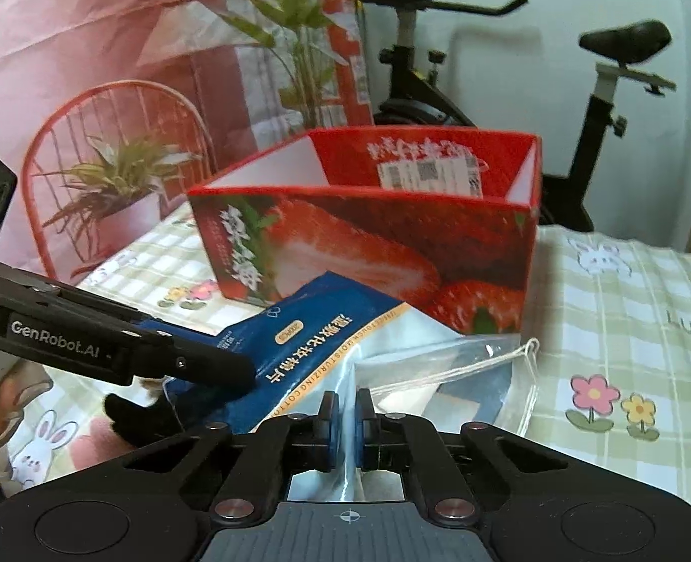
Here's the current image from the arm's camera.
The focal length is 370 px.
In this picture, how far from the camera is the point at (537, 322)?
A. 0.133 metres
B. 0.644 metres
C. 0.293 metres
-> C.
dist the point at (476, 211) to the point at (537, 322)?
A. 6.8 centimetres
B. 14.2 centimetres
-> B.
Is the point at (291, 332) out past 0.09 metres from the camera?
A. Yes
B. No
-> A.
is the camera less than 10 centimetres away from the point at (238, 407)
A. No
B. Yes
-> A.
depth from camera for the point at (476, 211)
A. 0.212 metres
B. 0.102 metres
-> A.
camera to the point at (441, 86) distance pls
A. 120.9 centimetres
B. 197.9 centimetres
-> A.
